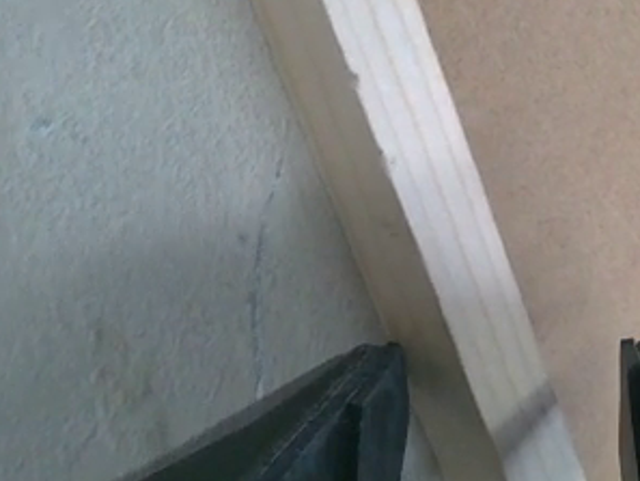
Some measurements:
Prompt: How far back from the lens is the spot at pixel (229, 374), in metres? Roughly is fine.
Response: 0.14 m

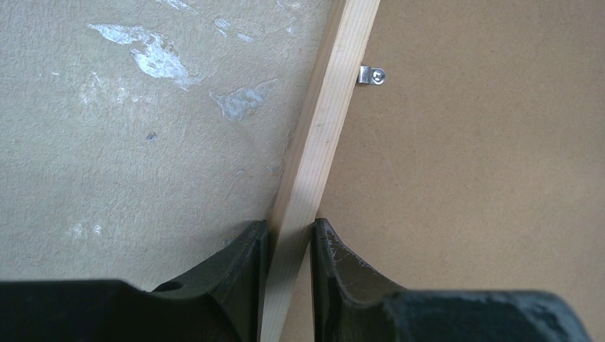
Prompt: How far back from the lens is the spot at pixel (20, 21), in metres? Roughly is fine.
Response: 0.11 m

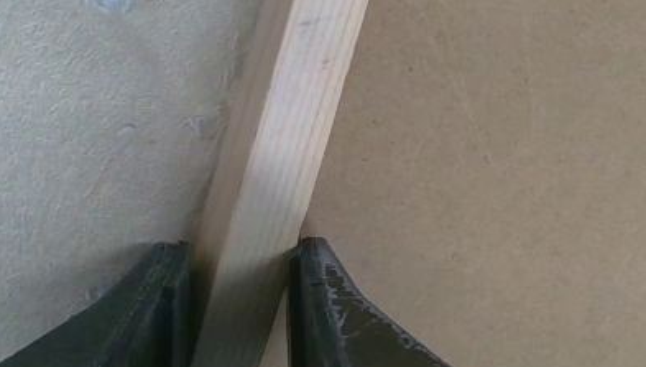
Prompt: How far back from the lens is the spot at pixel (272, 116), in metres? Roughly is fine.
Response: 0.14 m

